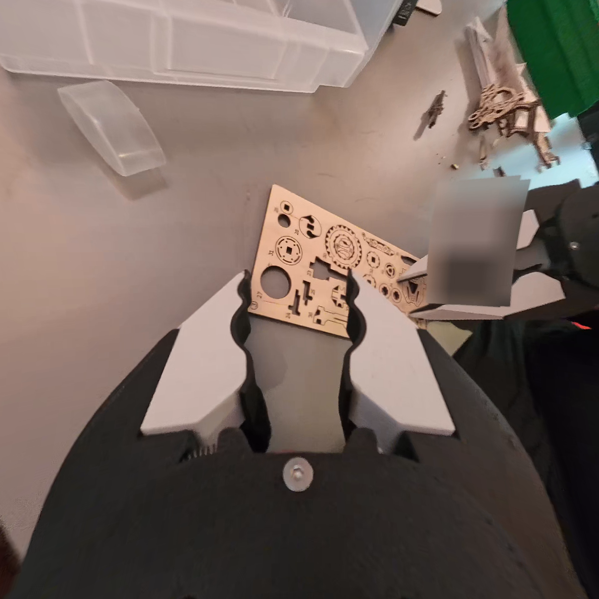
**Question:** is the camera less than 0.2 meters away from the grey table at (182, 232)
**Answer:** Yes.

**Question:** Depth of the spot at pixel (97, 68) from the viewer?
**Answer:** About 0.124 meters.

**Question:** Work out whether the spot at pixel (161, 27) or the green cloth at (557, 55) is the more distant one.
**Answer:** The green cloth at (557, 55).

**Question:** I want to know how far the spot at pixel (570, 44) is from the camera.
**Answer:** About 0.496 meters.

